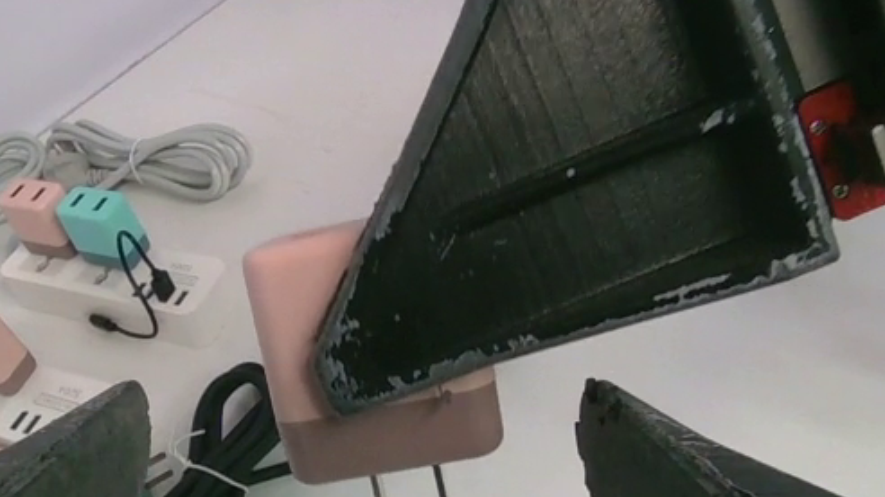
- Which horizontal side of the white power strip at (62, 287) does the robot's hand occupy in the photo?
= right
- On the screen, to get to the adapter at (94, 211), which vertical direction does the white power strip need to take?
= up
- Which way should the gripper move sideways to line up with the adapter, left or right?
= left
- Moving the gripper 36 cm ahead, are its fingertips carried past the adapter? Answer yes or no.
= yes
